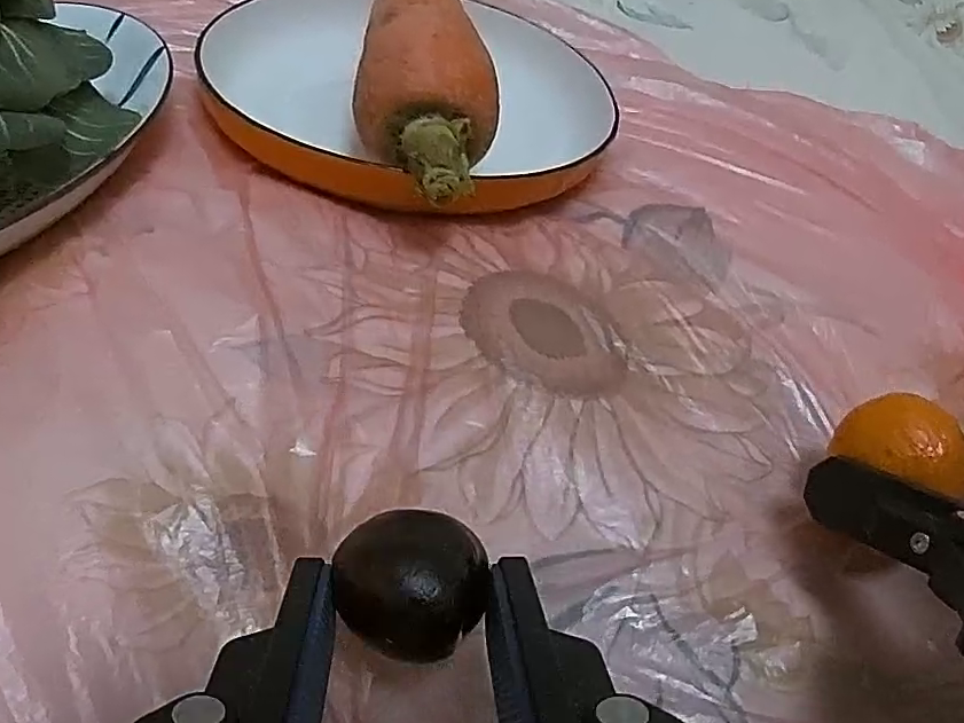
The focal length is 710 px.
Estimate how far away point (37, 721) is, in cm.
11.0
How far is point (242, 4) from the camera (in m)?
0.268
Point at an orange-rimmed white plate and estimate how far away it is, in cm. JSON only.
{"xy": [275, 67], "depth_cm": 25.2}
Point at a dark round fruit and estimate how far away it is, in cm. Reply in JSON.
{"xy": [409, 579], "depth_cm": 10.8}
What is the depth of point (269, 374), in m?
0.171
